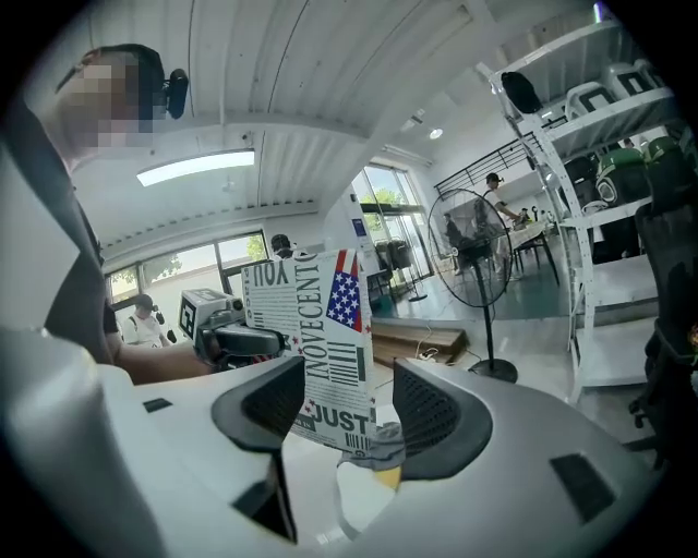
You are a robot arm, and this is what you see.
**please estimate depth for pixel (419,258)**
5.208 meters or so.

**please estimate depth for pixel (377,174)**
5.033 meters or so.

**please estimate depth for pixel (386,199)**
4.952 meters or so.

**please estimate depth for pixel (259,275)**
0.205 meters or so.

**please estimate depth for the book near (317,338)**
0.170 meters or so.

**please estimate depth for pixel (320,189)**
2.952 meters or so.

